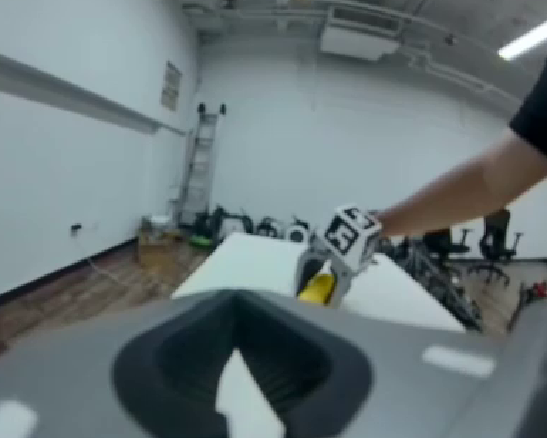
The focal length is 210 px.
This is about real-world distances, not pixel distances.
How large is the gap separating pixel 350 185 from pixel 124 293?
2935 mm

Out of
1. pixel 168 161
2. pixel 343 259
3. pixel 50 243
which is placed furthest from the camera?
pixel 168 161

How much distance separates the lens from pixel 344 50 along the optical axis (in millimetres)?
2398

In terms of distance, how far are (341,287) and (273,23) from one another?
351.2 cm

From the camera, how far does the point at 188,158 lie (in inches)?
111.96

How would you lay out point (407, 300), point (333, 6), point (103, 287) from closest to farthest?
point (407, 300) < point (103, 287) < point (333, 6)

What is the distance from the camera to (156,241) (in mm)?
1900

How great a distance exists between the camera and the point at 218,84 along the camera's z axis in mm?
2680

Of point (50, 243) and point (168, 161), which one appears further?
point (168, 161)

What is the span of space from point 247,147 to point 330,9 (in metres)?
2.05

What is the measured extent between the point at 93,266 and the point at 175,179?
1712 millimetres

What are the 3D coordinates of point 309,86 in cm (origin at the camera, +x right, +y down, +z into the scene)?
(57.0, -187.0, 272.0)

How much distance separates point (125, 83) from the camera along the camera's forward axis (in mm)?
1314

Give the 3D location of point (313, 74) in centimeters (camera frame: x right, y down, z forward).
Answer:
(64.7, -204.4, 268.3)

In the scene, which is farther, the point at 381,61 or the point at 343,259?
the point at 381,61

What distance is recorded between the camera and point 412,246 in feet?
8.39

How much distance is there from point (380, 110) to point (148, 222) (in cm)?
344.2

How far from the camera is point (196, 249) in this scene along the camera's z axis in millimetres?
2412

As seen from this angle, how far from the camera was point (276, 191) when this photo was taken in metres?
3.01

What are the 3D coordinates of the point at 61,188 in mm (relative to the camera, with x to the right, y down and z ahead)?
(-1498, -160, 1074)

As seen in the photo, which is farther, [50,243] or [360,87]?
[360,87]

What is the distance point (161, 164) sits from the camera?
7.817ft

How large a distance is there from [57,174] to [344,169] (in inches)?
126.25
